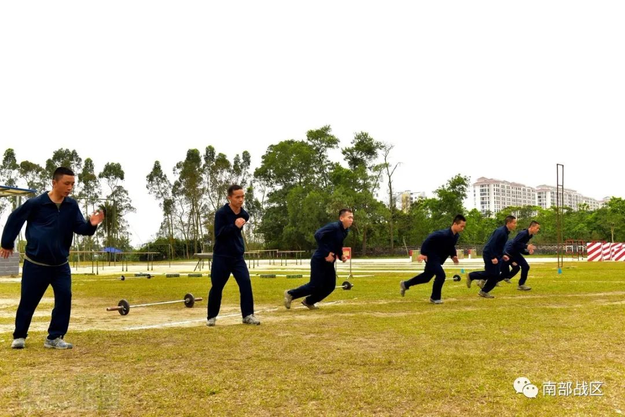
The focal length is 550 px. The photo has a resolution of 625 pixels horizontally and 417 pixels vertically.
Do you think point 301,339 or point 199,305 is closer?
point 301,339

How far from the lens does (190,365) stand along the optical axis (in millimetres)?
5434

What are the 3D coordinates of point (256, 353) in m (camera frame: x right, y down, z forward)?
(-0.61, 1.59, 6.05)

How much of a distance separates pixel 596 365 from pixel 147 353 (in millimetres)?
4581

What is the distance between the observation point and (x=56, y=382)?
15.9 feet

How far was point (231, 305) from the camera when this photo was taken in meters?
12.2

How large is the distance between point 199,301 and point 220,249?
4486 millimetres

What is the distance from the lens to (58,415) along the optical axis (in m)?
3.87

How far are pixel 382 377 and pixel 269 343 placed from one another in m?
2.17

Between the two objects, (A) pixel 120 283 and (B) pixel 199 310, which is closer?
(B) pixel 199 310

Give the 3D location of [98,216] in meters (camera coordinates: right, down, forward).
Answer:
(-2.69, 0.10, 6.93)

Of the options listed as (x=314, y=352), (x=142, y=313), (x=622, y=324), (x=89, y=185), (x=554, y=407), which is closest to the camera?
(x=554, y=407)

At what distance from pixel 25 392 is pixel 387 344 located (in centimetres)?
376

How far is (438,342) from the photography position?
6559 millimetres

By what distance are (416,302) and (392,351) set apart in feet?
20.2

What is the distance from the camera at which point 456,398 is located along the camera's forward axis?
13.6 ft

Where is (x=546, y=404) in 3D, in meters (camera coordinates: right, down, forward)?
(1.69, 1.42, 3.99)

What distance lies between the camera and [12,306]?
12367mm

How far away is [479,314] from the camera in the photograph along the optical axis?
30.3 feet

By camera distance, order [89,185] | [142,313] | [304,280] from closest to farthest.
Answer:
[142,313] → [304,280] → [89,185]

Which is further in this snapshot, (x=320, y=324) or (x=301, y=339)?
(x=320, y=324)

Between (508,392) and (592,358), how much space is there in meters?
1.73

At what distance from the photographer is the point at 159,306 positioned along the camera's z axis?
1216 centimetres
